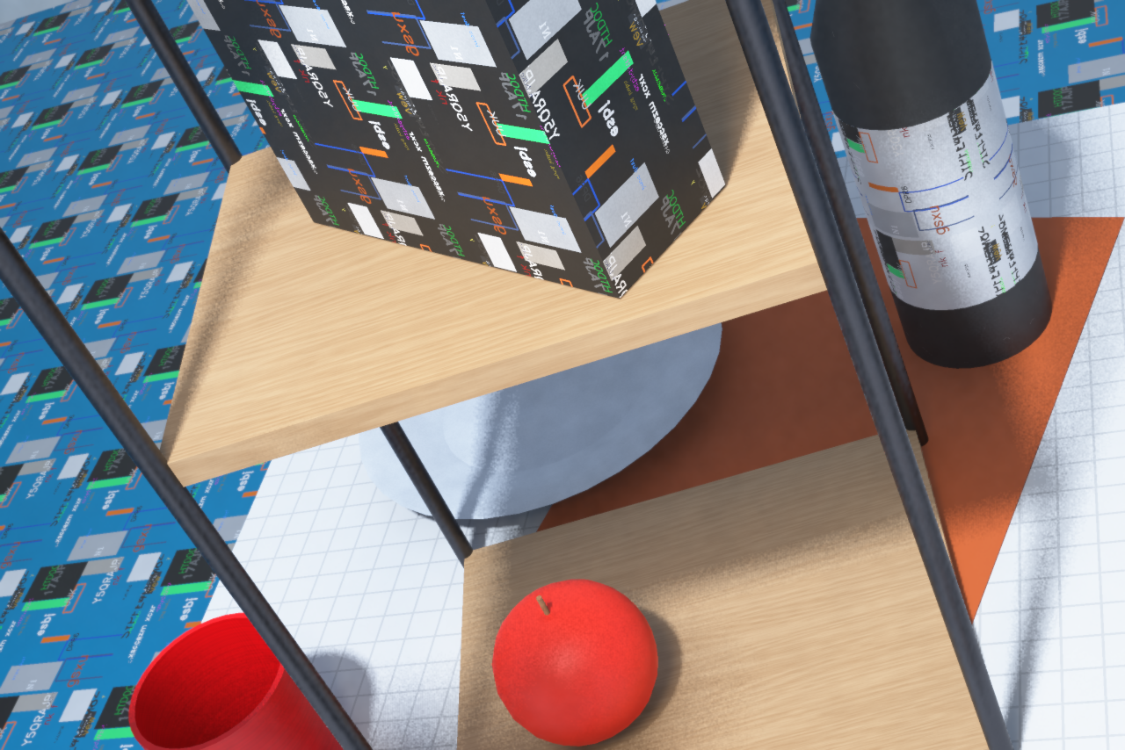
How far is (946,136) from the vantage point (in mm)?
779

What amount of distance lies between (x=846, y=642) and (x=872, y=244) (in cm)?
29.6

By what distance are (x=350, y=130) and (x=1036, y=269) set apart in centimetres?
40.2

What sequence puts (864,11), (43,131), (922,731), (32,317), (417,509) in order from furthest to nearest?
(43,131) → (417,509) → (864,11) → (922,731) → (32,317)

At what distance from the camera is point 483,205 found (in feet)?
1.87

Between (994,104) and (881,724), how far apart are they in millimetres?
289

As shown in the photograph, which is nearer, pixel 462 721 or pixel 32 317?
pixel 32 317

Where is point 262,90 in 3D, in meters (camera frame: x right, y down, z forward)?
(-0.108, -0.102, 0.616)

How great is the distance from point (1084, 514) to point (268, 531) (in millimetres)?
454

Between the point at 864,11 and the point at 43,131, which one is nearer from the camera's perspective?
the point at 864,11

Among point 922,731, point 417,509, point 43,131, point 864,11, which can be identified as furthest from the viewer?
point 43,131

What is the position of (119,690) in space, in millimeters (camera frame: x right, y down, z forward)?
(-516, 368, 1995)

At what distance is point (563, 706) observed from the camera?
2.361 ft

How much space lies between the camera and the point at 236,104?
3.07 meters

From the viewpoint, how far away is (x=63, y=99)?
133.37 inches

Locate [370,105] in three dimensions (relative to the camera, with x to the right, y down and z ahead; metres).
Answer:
(-0.064, -0.090, 0.572)

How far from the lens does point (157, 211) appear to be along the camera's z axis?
2.88 meters

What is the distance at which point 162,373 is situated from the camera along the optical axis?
8.148 ft

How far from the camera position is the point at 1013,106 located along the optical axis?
2205 millimetres

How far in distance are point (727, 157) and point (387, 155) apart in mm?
118

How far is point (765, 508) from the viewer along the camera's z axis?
2.720 ft

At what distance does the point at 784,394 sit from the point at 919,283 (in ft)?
0.34
